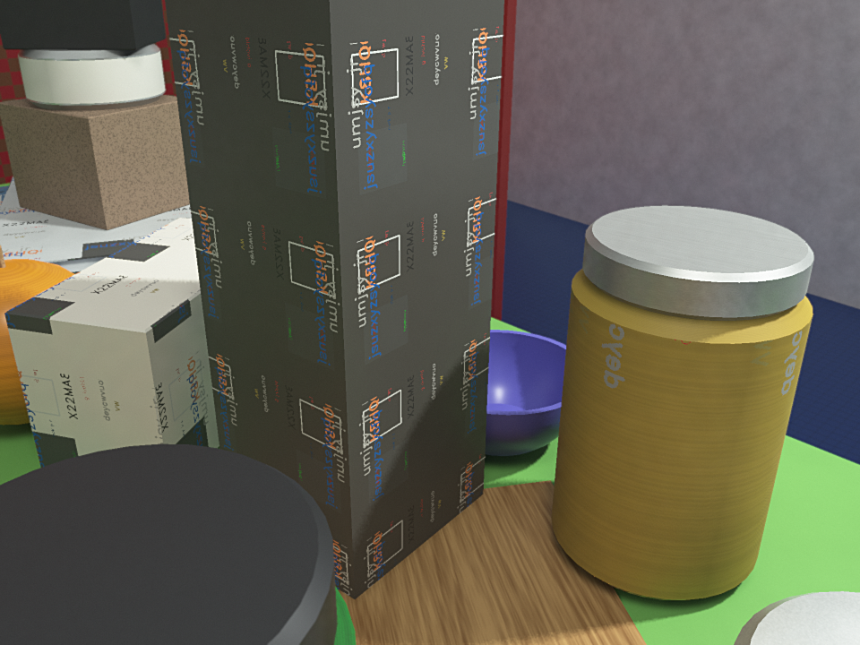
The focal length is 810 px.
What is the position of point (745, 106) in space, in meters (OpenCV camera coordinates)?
(1.058, -0.725, 2.701)

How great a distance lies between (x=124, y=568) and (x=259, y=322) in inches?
6.37

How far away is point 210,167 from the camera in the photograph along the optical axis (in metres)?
0.252

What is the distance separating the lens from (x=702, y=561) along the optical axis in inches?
10.59

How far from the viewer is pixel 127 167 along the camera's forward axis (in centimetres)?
50.9

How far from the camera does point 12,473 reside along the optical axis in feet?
1.147

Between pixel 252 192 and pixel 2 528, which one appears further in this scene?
pixel 252 192

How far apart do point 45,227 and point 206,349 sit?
23.5 cm

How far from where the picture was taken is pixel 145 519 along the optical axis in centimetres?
11.5

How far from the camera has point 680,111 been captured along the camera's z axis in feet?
9.494

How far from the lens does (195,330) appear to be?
1.103 ft

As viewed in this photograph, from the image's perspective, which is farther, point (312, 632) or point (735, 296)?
point (735, 296)

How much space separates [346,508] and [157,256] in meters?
0.172

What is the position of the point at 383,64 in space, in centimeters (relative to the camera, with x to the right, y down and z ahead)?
(-1.3, -7.1, 22.1)

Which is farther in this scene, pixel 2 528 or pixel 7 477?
pixel 7 477

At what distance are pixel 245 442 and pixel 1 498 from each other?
176 mm

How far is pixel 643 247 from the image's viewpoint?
25.0 centimetres
